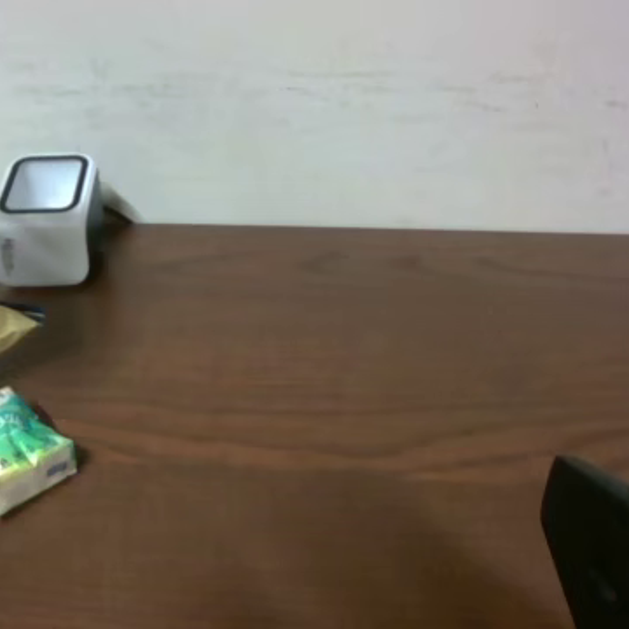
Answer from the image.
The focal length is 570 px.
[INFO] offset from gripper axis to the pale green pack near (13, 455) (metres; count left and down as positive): +0.119, +0.116
